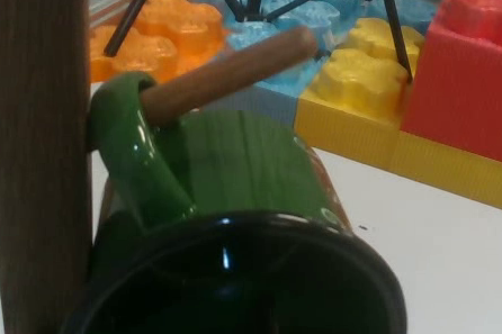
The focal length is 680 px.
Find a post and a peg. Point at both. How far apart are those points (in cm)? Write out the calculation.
Post: at (29, 137), depth ≈ 16.5 cm
Peg: at (230, 75), depth ≈ 17.2 cm
Difference across the image ≈ 5.0 cm
Depth difference = 17.2 − 16.5 = 0.7 cm
Total distance = √(difference across the image² + depth difference²) = √(5.0² + 0.7²) = 5.0 cm
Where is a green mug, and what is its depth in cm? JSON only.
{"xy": [242, 188], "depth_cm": 18.3}
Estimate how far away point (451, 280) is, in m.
0.560
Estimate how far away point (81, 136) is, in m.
0.171
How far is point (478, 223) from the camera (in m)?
0.628
